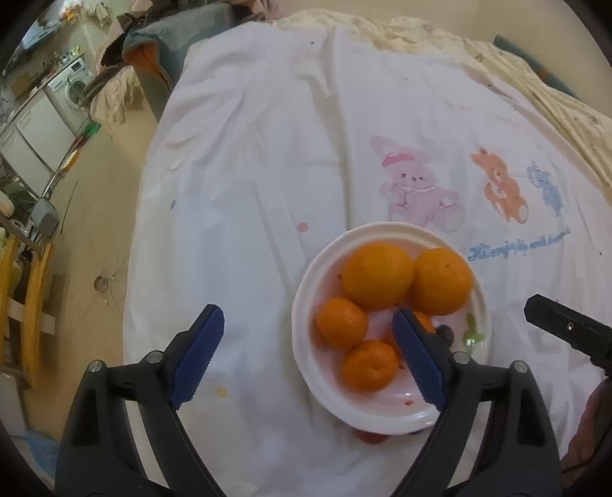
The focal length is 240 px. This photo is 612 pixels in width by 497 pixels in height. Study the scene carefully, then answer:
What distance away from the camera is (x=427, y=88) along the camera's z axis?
14.50 inches

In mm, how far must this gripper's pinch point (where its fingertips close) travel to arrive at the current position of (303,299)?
61

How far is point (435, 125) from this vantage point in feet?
1.040

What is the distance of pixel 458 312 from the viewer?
0.661 feet

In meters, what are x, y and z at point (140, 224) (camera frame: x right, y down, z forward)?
(-0.205, -0.026, 0.237)

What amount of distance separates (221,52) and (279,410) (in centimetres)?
52.4

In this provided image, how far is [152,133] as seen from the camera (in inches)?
21.93

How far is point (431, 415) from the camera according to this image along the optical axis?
0.465ft

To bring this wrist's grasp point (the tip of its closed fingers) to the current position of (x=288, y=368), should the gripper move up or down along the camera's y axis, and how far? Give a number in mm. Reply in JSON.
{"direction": "down", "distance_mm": 67}

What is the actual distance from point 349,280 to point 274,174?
5.82 inches

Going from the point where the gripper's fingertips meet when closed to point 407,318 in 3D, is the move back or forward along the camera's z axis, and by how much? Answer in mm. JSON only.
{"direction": "back", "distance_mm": 32}

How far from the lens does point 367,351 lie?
16.3cm

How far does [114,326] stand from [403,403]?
3.221ft

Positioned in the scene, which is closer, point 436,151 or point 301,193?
point 301,193

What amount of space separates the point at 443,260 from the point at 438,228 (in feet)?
0.243

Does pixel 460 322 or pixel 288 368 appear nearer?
pixel 288 368

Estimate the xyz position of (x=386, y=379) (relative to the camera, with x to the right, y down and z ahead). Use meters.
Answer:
(0.062, 0.105, 0.156)

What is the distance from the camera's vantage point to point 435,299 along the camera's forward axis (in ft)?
0.582

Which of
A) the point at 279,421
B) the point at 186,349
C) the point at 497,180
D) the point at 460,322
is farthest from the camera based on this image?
the point at 497,180

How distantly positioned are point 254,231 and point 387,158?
19.7 cm

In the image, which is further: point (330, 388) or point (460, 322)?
point (460, 322)

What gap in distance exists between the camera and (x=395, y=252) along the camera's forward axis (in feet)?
0.592

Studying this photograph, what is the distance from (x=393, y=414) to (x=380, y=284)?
0.380 feet

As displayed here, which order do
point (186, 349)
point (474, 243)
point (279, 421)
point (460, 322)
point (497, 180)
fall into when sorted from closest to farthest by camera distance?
point (186, 349) → point (279, 421) → point (460, 322) → point (474, 243) → point (497, 180)

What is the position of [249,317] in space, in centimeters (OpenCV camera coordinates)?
(-4.9, 6.1, 19.1)

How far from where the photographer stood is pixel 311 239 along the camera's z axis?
228mm

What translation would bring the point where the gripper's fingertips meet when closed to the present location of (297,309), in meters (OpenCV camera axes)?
(-0.008, 0.017, 0.055)
